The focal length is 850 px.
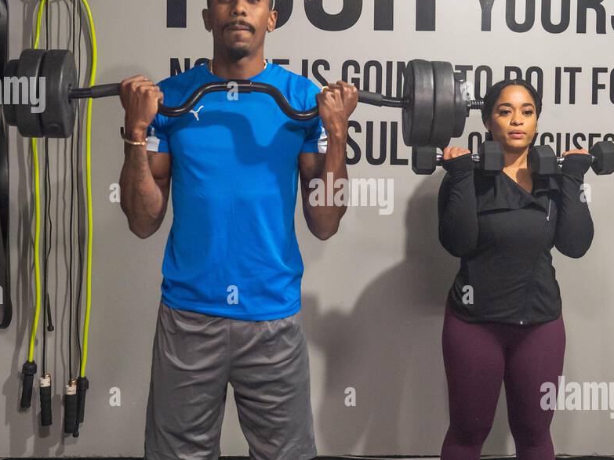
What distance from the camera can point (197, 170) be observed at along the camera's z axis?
2.41m

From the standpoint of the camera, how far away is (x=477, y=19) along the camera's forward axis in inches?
129

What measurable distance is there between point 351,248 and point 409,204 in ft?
0.95

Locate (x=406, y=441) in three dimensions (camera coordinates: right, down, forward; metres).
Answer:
(0.40, 0.85, 3.38)

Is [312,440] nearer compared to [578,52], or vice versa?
[312,440]

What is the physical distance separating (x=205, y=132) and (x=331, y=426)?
1476mm

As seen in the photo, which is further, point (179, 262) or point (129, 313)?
point (129, 313)

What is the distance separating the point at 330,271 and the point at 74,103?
4.08ft

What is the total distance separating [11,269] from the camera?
11.0ft

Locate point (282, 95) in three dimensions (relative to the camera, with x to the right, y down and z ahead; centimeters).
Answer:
(-7, -37, 236)

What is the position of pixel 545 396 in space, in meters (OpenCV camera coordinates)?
(0.81, 0.56, 2.82)

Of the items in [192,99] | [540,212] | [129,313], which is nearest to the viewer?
[192,99]

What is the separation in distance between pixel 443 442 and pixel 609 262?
100 cm

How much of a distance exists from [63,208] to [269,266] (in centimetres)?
125

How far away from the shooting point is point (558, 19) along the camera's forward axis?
10.8 feet

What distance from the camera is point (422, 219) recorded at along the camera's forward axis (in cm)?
334

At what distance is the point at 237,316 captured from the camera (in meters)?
2.40

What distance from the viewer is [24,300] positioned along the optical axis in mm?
3355

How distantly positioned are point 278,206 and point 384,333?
1109 mm

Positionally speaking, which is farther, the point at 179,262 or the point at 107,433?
the point at 107,433

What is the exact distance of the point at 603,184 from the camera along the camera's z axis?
3.33 metres

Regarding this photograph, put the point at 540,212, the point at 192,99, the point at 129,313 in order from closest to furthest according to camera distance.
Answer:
the point at 192,99
the point at 540,212
the point at 129,313

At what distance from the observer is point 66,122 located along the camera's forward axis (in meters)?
2.48
